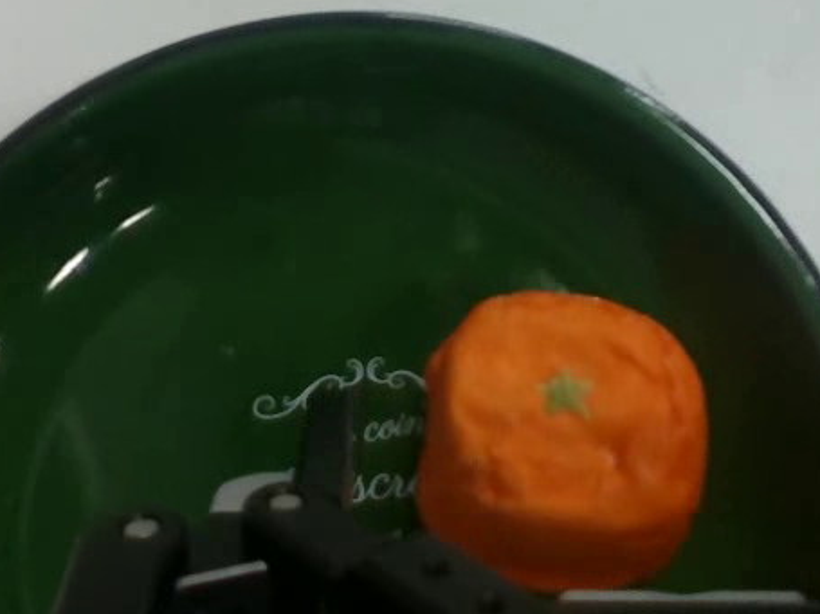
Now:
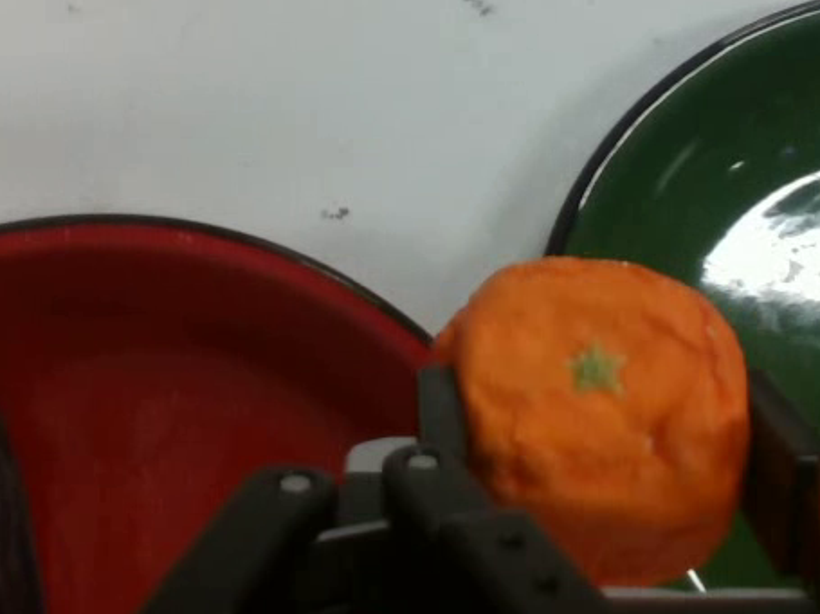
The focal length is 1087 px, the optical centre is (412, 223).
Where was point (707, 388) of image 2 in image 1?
moved
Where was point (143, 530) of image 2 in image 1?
out of view
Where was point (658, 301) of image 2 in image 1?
moved
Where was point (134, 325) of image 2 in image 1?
out of view
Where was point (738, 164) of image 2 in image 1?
[132, 224]
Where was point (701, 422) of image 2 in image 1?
moved
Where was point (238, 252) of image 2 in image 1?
out of view
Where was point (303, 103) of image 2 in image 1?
out of view
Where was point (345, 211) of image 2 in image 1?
out of view
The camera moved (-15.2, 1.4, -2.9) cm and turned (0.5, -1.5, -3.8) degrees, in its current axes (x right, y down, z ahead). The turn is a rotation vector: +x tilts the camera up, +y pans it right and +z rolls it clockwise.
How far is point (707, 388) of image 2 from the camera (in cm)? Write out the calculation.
Same point in image 1: it moved, so can't triangulate
Estimated depth ≈ 15.9 cm
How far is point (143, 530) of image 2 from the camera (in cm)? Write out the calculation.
Same point in image 1: out of view, so can't triangulate
Estimated depth ≈ 27.7 cm
